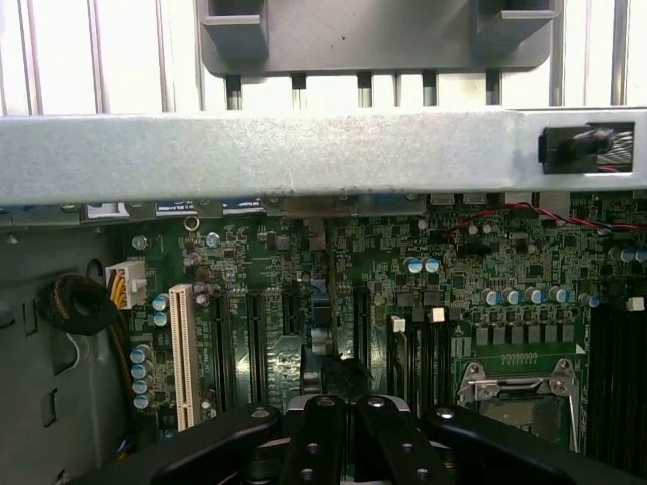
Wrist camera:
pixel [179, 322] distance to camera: 22.0 cm.
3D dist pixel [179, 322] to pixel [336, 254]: 9.6 cm.
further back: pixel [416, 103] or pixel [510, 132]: Pixel [416, 103].
